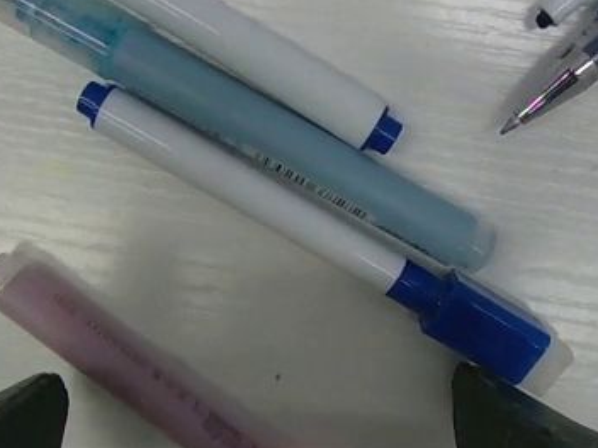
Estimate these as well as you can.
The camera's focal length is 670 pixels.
The spot at pixel (420, 301) appears at a camera distance of 135mm.
The spot at pixel (410, 128) appears at a camera distance of 136mm.
The spot at pixel (569, 258) appears at a camera distance of 141mm.
The spot at pixel (51, 297) appears at a camera distance of 143mm.
The spot at pixel (162, 380) appears at a camera distance of 146mm.
The spot at pixel (517, 31) appears at a camera distance of 131mm.
Going straight from the spot at pixel (146, 112) to the spot at pixel (410, 128) covers 52mm.
The z-distance from the camera to the spot at pixel (146, 112) is 133mm.
